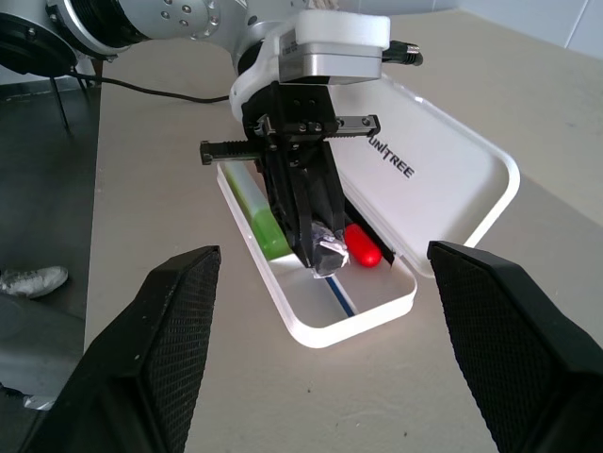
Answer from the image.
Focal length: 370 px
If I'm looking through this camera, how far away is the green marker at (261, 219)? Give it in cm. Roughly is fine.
27 centimetres
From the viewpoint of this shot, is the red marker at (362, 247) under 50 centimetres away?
yes
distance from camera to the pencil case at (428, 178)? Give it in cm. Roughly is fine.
24 centimetres
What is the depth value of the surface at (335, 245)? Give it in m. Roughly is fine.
0.22 metres
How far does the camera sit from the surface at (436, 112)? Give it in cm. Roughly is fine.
24 centimetres
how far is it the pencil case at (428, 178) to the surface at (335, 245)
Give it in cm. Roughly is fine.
8 centimetres
